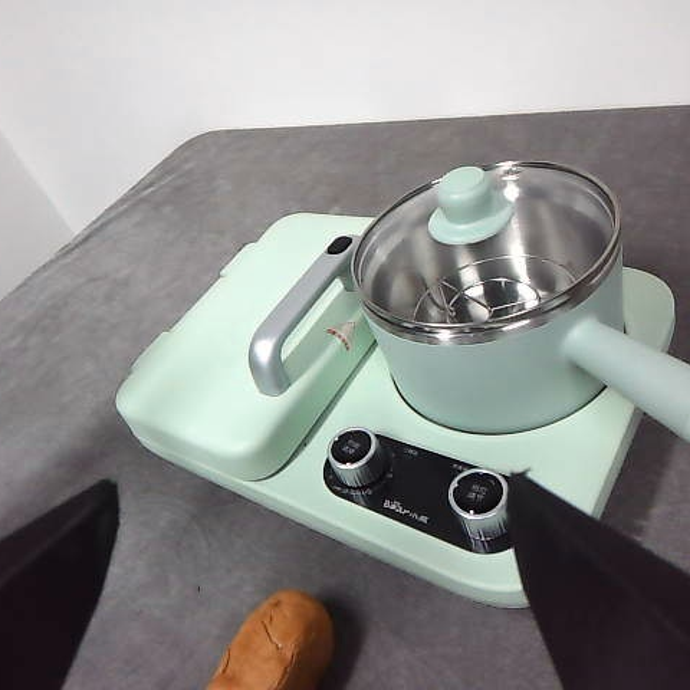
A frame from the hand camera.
distance, fingertips to the chrome handle located at 266,365 ... 12in
lateral correction for the pot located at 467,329 ... 3in right
gripper tip distance to the lid located at 499,245 ... 12in
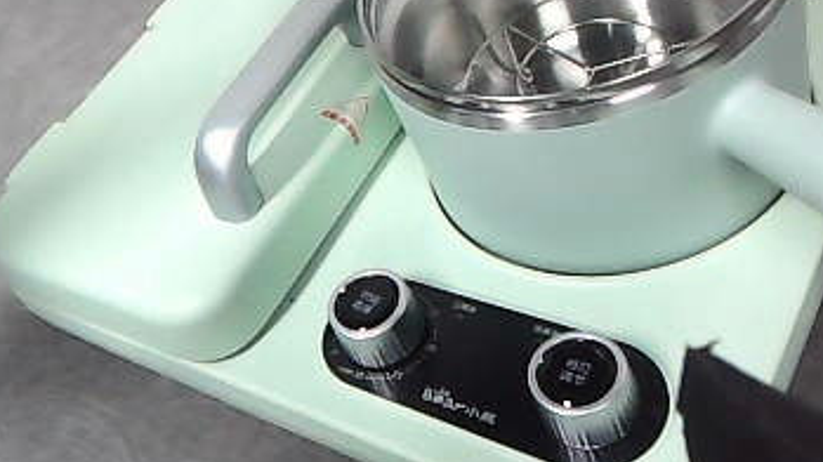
distance, fingertips to the chrome handle located at 222,142 ... 12in
lateral correction for the lid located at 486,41 ... 3in right
